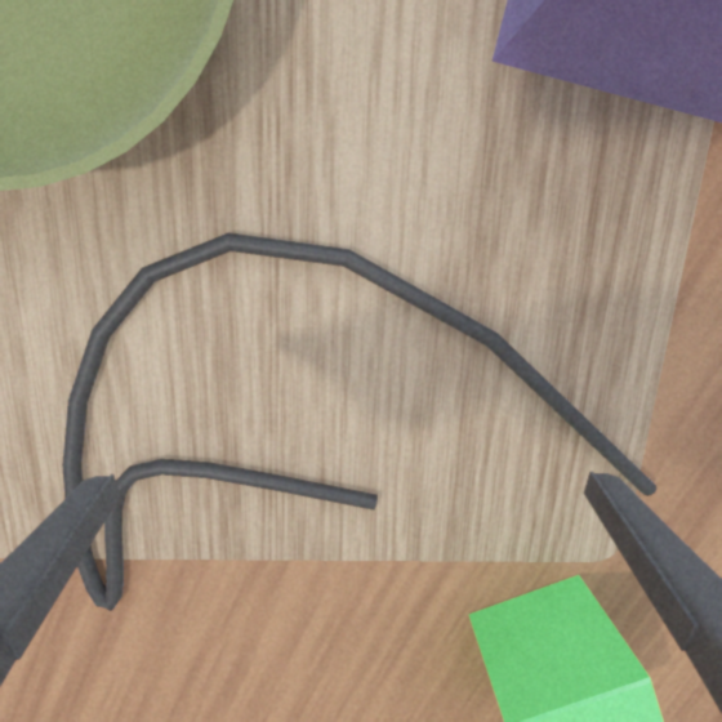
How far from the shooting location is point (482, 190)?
15.2cm

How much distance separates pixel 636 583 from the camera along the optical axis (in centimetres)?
19.5

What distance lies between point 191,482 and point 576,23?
181 mm

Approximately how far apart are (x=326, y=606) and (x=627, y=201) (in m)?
0.187

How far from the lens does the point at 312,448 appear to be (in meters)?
0.173

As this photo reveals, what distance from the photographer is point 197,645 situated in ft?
0.638

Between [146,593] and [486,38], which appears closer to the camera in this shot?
[486,38]

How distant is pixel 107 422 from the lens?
0.167 m

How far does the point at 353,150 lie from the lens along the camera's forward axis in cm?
14.7

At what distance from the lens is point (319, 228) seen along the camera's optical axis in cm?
15.3

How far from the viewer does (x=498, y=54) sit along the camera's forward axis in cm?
13.6

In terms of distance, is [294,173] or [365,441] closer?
[294,173]

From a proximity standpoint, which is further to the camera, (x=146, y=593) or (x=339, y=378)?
(x=146, y=593)

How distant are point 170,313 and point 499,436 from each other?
0.125 m

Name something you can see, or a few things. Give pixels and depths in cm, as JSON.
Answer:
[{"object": "block", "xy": [561, 659], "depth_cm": 16.3}]

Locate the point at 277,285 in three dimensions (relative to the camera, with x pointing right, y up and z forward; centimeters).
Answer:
(-2.8, 2.5, 15.7)

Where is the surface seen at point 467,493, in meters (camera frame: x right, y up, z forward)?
(0.041, -0.051, 0.180)

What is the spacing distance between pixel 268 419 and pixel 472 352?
0.251ft
